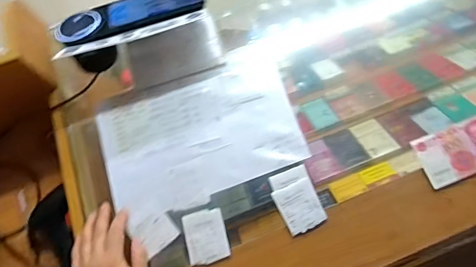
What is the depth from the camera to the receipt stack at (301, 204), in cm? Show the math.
Opposite edges: (282, 171), (310, 231)
Physical size across the view ≈ 9.5 cm
Size in the image = √((310 − 282)² + (231 − 171)²) = 66 px
Focal length ≈ 400 px
Depth = focal length × physical size / size in the image = 400 × 9.5 / 66 = 57.6 cm
